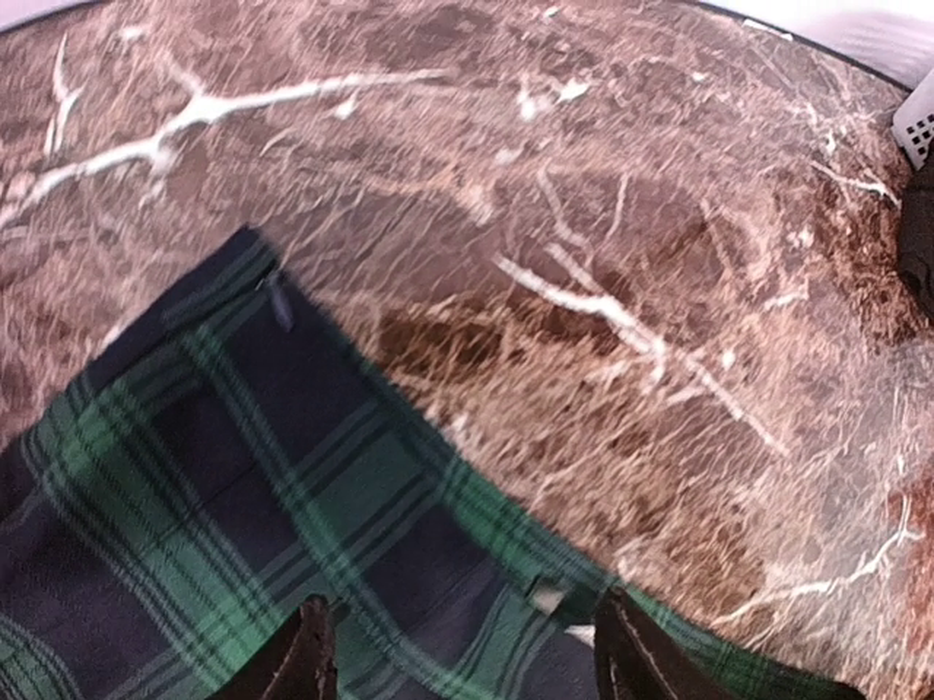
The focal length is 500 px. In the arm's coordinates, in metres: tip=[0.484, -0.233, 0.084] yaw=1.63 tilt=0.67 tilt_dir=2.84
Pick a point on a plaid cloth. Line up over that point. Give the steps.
Plaid cloth: pixel (231, 470)
Going straight down, the gripper lands at: (413, 558)
Offset right in the picture ≈ -0.056 m
Offset up in the picture ≈ 0.027 m
Picture right, in the arm's axes = (cos(yaw), sin(yaw)) = (cos(1.63), sin(1.63)) = (-0.059, 0.998)
Picture up, in the arm's axes = (-sin(yaw), cos(yaw)) = (-0.998, -0.059)
Move = offset right × picture right + offset up × picture up = -0.056 × (-0.059, 0.998) + 0.027 × (-0.998, -0.059) = (-0.024, -0.057) m
Goal = tip + move = (0.484, -0.233) + (-0.024, -0.057) = (0.460, -0.290) m
Length of the move = √((-0.024)² + (-0.057)²) = 0.062 m
Already lined up (within 0.02 m)? 0.062 ≥ 0.02, so no
